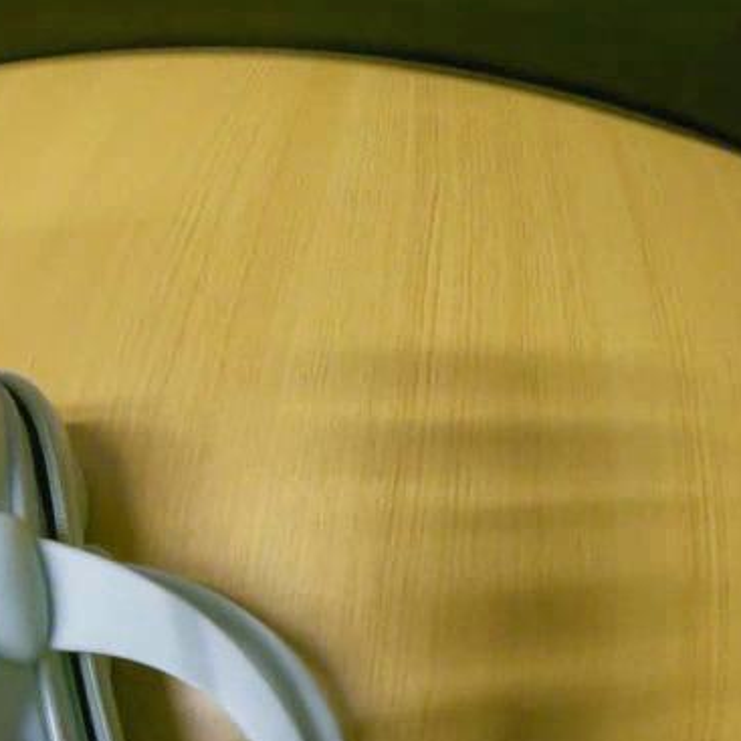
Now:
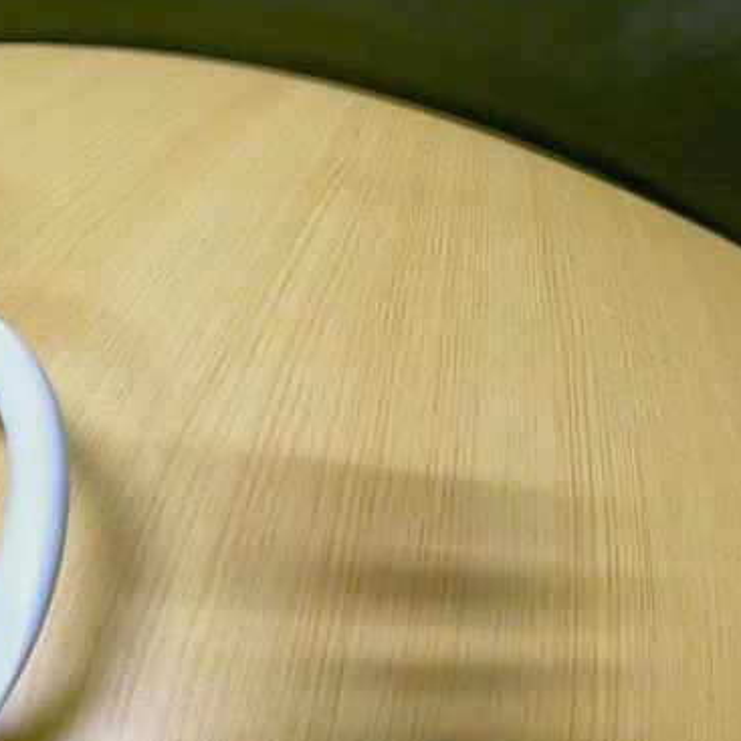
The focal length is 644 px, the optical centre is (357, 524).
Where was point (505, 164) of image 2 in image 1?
[596, 143]
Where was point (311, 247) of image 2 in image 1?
[472, 308]
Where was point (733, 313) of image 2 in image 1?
out of view
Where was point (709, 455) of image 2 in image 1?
out of view
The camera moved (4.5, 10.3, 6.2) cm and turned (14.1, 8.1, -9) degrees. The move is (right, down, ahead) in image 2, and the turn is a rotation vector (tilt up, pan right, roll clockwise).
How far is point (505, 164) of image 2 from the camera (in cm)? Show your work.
Same point in image 1: (596, 143)
Lens distortion: too large to triangulate
Depth by eye ≈ 37.2 cm
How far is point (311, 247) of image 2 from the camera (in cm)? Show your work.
Same point in image 1: (472, 308)
Lens distortion: too large to triangulate
Depth by eye ≈ 26.4 cm
